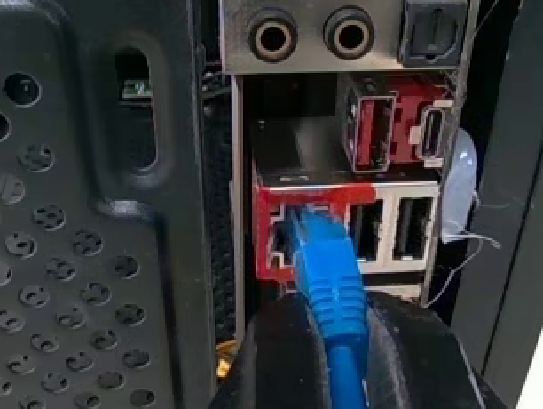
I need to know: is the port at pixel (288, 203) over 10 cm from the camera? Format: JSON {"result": true}
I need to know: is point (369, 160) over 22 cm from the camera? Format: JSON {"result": false}
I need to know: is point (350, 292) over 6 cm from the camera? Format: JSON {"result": true}
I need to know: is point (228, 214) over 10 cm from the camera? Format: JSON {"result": true}
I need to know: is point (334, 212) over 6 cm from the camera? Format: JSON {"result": true}
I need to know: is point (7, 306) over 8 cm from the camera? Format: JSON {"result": true}
